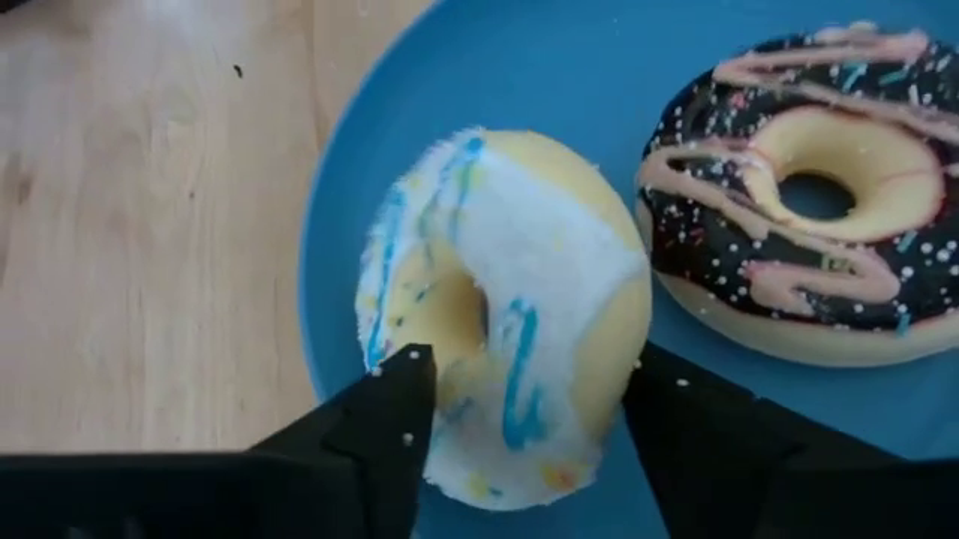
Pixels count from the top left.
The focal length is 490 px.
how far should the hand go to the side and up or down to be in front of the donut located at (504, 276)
Translate 0.007 m to the left and 0.024 m up.
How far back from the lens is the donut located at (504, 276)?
0.088 m or so.
